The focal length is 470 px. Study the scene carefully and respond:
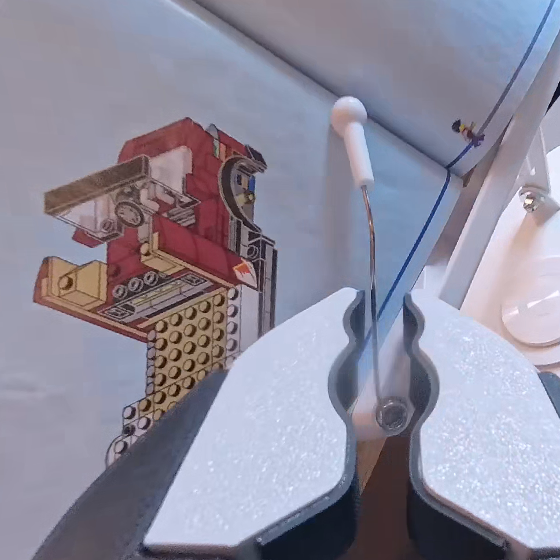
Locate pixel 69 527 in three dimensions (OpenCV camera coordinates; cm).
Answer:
(-2.8, 3.5, 7.0)

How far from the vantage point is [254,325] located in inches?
5.77

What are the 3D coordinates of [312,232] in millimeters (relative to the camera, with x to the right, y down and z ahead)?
(12, -13, 143)

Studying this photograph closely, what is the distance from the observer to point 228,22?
145 mm

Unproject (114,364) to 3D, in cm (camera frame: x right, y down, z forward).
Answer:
(-4.4, 2.6, 14.7)

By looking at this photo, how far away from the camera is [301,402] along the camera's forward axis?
0.283 feet

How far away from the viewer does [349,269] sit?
0.145 m

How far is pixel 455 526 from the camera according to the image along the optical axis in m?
0.060

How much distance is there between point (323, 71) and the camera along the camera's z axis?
14.7cm

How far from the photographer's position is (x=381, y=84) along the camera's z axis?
148 millimetres

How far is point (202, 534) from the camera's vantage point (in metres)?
0.065

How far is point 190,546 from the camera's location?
0.064 meters
